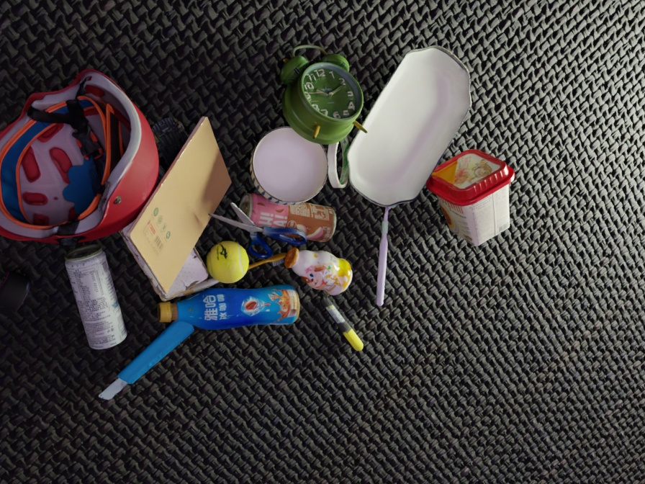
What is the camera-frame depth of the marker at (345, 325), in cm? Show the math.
Edge pixels: (322, 295), (361, 350)
Real span across the view ~ 11.6 cm
Apparent span = sqrt((361 - 322)**2 + (350 - 295)**2) = 67 px
Focal length ~ 660 px
Depth = focal length * real span / apparent span = 660 * 11.6 / 67 = 114.3 cm
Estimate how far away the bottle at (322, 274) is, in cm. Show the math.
Edge pixels: (286, 254), (350, 283)
Real span across the view ~ 11.3 cm
Apparent span = sqrt((350 - 286)**2 + (283 - 254)**2) = 70 px
Depth = focal length * real span / apparent span = 660 * 11.3 / 70 = 106.5 cm
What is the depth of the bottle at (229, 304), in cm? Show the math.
Edge pixels: (158, 311), (300, 305)
Real span across the view ~ 22.1 cm
Apparent span = sqrt((300 - 158)**2 + (311 - 305)**2) = 142 px
Depth = focal length * real span / apparent span = 660 * 22.1 / 142 = 102.7 cm
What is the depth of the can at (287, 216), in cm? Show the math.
Edge pixels: (239, 206), (336, 224)
Real span across the view ~ 15.4 cm
Apparent span = sqrt((336 - 239)**2 + (224 - 206)**2) = 99 px
Depth = focal length * real span / apparent span = 660 * 15.4 / 99 = 102.7 cm
